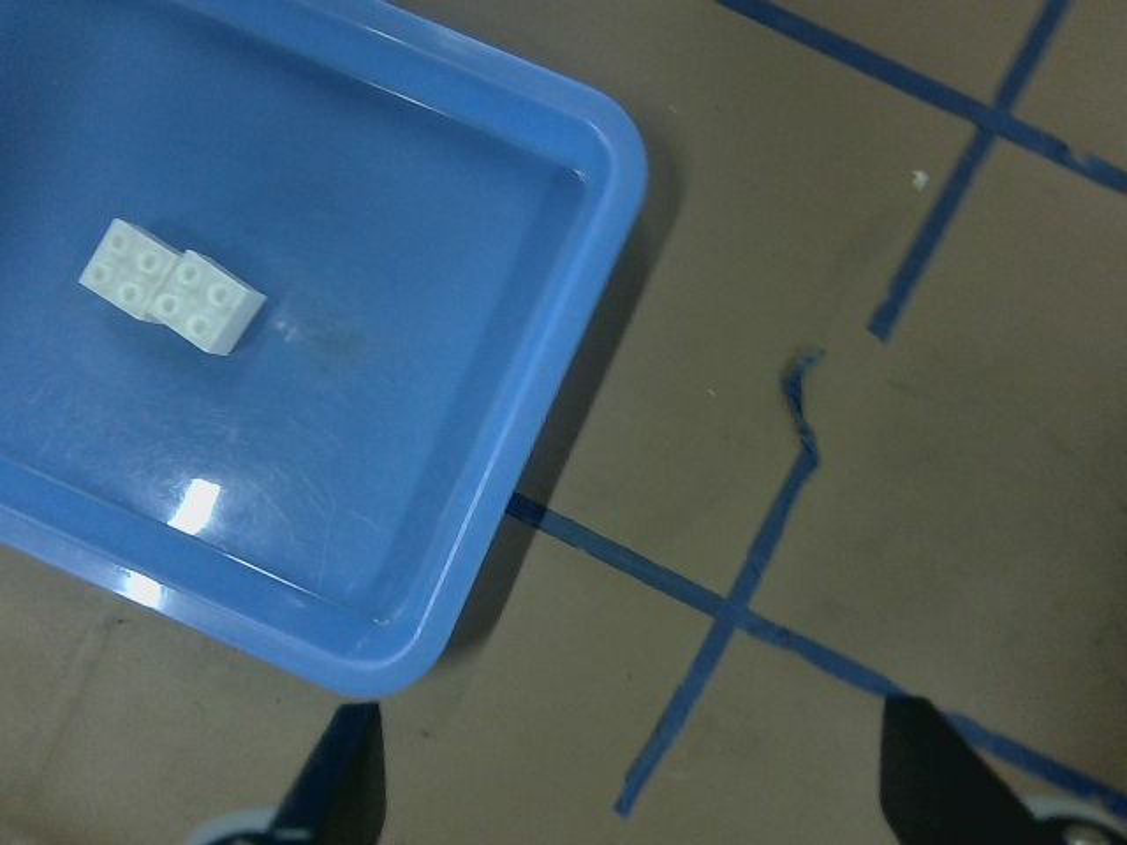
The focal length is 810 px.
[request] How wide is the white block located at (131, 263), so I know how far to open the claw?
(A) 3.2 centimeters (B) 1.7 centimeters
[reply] A
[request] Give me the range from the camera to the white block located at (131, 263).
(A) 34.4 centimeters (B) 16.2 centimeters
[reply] A
